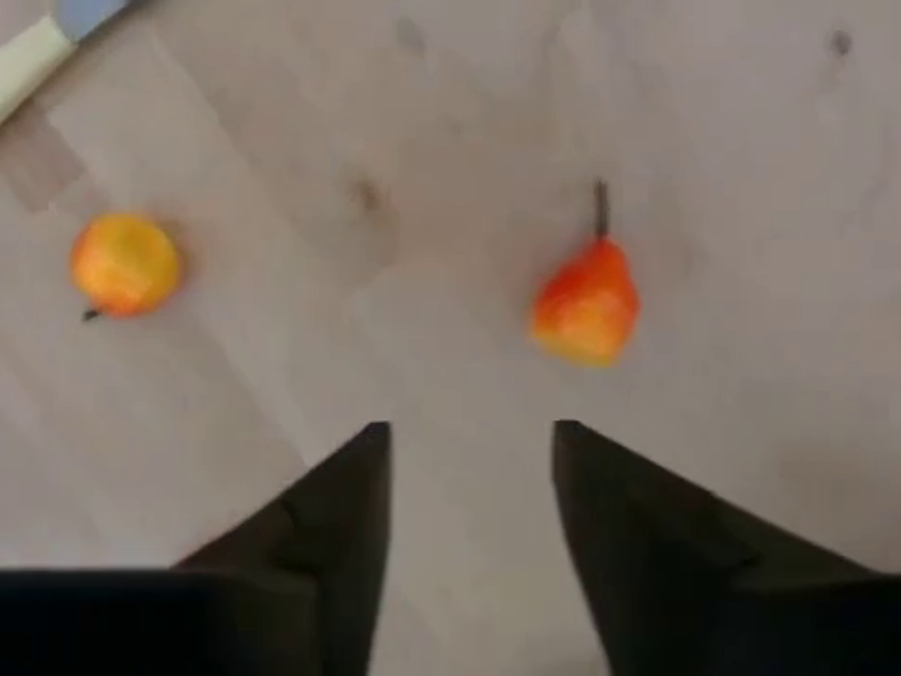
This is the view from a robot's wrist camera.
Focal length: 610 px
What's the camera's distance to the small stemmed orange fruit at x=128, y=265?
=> I'd estimate 0.178 m.
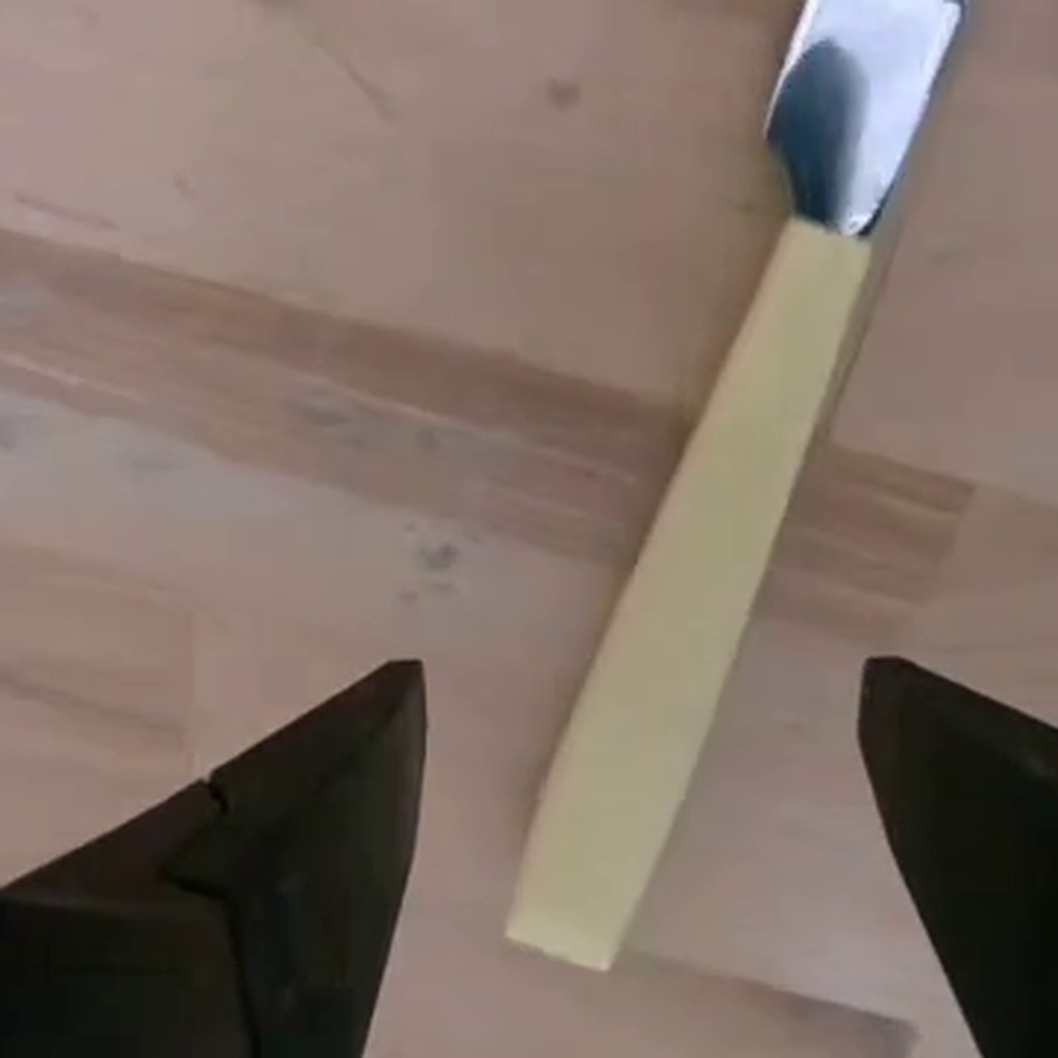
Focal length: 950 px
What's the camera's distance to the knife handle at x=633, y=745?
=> I'd estimate 0.146 m.
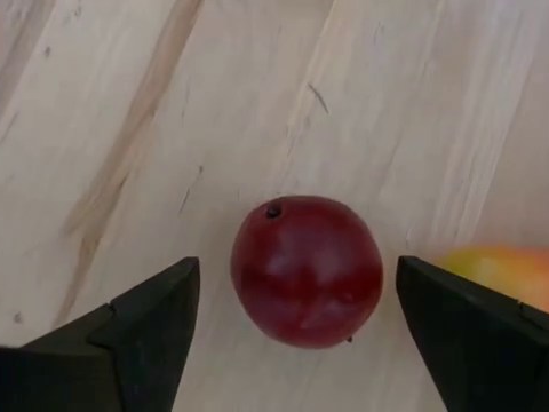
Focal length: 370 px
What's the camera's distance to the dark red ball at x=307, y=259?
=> I'd estimate 0.102 m.
